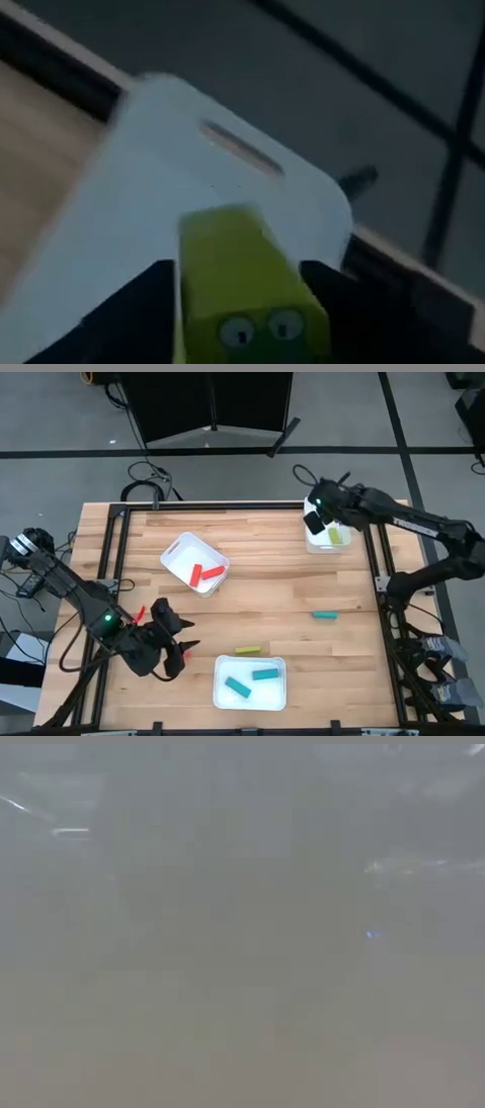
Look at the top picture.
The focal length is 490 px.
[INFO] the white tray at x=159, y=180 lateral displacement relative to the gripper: 0.030 meters to the left
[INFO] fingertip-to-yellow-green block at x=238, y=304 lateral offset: 0.003 meters to the left
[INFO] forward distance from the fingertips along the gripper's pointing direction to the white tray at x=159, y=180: 0.159 meters
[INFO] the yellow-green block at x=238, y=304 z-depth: 0.082 meters
